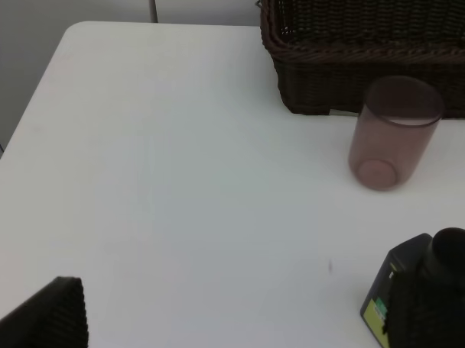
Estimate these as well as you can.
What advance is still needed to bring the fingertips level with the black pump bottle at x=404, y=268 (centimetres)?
14.4cm
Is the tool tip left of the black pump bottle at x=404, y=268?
Yes
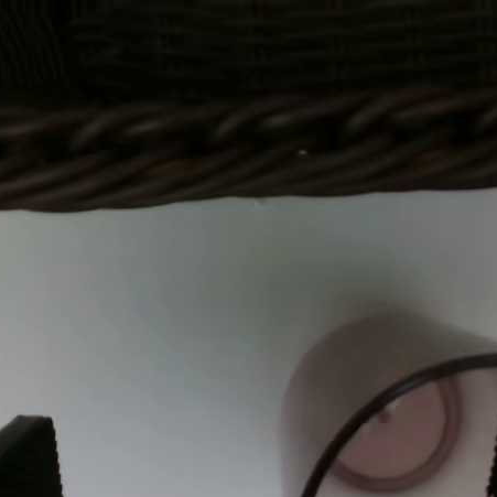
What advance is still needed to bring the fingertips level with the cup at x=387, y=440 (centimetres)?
6.6cm
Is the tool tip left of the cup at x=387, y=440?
Yes
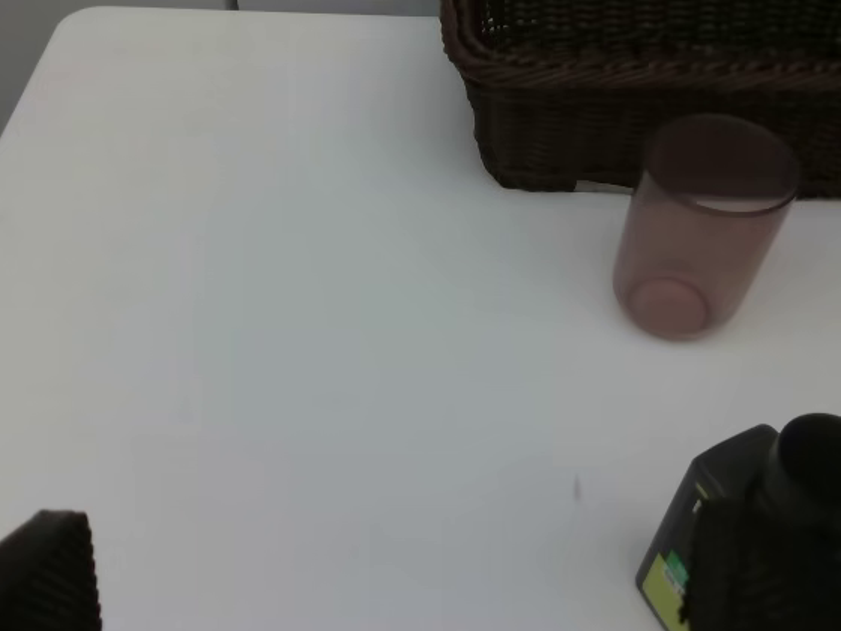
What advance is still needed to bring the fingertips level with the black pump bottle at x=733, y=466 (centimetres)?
15.3cm
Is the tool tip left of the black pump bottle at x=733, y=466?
Yes
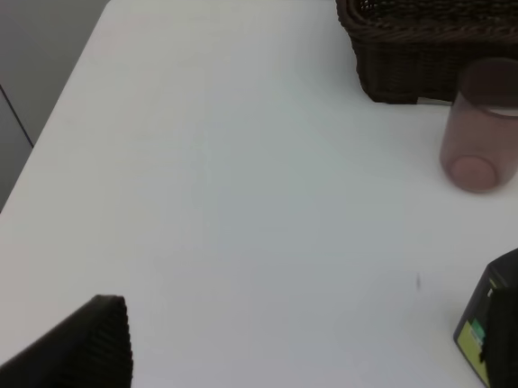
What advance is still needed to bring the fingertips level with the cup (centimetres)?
27.3cm
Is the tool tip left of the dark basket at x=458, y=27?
Yes
